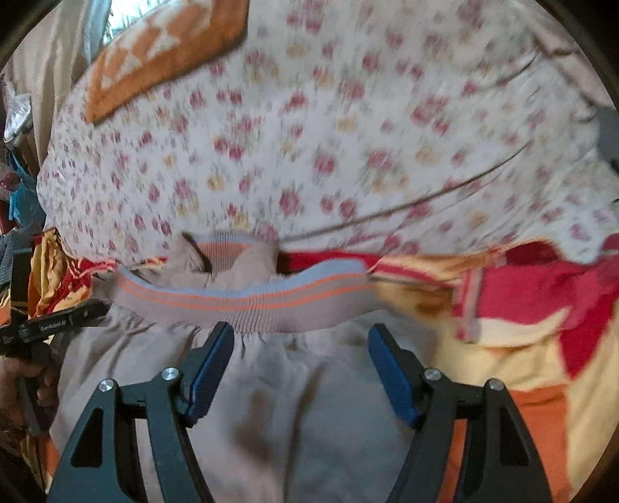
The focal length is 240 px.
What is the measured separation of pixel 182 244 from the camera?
289mm

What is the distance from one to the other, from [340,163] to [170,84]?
315 millimetres

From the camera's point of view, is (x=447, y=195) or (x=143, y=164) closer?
(x=447, y=195)

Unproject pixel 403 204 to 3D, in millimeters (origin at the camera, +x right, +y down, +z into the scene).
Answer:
(117, -66, 243)

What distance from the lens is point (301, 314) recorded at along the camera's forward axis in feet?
0.625

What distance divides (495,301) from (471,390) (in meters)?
0.166

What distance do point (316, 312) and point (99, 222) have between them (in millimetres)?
481

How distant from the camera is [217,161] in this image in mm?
283

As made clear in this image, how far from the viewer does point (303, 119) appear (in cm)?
26.0

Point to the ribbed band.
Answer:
(248, 298)

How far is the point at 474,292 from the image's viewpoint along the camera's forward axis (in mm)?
182

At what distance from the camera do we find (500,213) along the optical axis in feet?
0.710

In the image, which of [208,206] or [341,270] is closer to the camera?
[341,270]

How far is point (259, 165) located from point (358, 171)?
0.118 m

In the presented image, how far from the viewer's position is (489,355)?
14.6 cm

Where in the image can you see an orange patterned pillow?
[163,50]

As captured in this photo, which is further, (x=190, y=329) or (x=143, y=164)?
(x=143, y=164)

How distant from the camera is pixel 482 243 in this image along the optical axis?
23.8cm

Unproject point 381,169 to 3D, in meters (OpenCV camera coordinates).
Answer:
(0.093, -0.107, 0.242)
